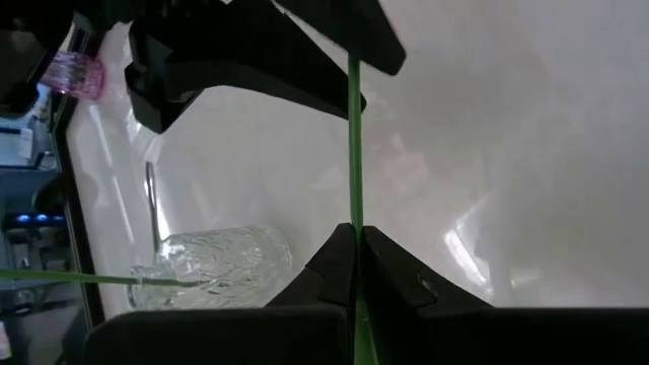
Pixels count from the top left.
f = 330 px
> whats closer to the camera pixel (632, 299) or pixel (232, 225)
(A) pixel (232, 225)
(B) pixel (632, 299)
B
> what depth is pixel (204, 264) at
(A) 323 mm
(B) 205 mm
B
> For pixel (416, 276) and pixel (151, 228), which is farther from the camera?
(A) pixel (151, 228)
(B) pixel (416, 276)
A
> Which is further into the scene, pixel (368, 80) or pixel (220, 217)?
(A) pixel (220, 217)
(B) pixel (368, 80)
A
